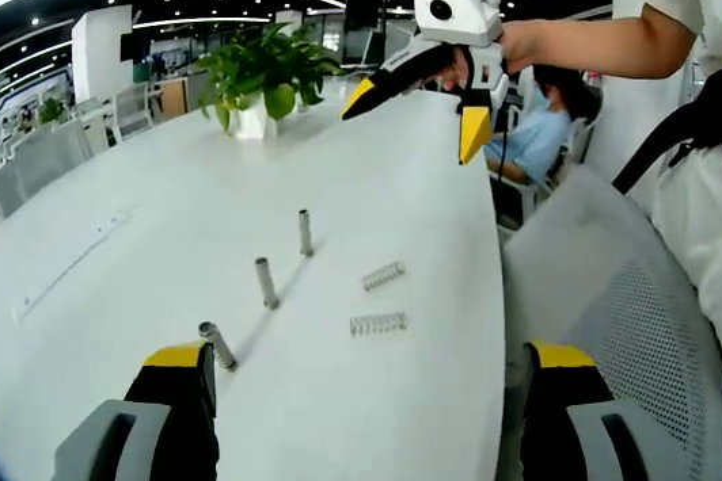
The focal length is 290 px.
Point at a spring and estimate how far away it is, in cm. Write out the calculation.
Position in the image: (364, 325)
Edge pixels: (350, 326), (407, 321)
Span in the image = √((407 - 350)² + (326 - 321)²) = 57 px
Real span ≈ 5.4 cm
Depth = focal length × real span / span in the image = 290 × 5.4 / 57 = 27.5 cm
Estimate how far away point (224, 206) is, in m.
0.414
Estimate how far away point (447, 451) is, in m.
0.158
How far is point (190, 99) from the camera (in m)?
3.722
